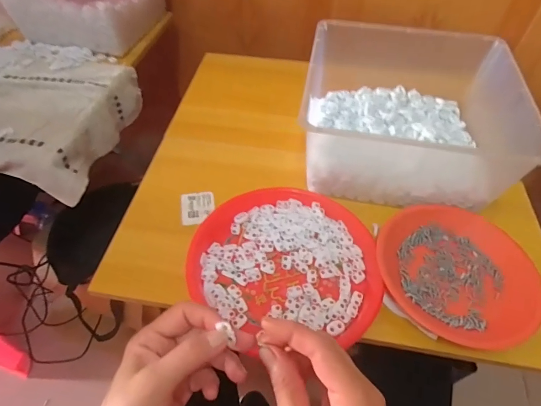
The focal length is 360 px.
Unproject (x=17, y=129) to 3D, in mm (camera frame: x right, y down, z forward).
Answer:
(-437, -127, 611)

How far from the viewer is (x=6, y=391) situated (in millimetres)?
787

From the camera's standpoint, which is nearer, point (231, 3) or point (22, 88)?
point (22, 88)

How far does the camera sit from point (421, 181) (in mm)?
540

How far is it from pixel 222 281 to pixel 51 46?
657 millimetres

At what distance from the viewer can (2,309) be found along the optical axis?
3.359 ft

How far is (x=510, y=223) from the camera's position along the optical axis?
55.1 cm

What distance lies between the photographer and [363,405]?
0.729 feet

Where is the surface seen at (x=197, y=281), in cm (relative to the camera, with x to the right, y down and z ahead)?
(-9.0, 9.7, 44.5)

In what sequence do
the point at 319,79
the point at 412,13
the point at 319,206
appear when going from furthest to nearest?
the point at 412,13
the point at 319,79
the point at 319,206

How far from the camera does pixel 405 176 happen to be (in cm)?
54.2

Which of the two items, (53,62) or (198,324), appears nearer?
(198,324)

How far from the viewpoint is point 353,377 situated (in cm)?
22.8

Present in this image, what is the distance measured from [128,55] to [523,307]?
2.675 feet

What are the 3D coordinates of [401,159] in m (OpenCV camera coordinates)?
(0.196, -0.065, 0.555)

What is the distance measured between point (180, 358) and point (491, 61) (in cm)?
62.9

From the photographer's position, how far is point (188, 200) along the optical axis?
1.781 feet

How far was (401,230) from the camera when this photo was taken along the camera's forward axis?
0.502 metres

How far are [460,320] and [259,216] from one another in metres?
0.280

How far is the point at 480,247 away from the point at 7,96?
83.4 centimetres

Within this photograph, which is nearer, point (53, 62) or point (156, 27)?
point (53, 62)

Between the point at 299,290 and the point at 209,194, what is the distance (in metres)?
0.203

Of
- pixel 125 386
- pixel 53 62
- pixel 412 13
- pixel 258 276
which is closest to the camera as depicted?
pixel 125 386
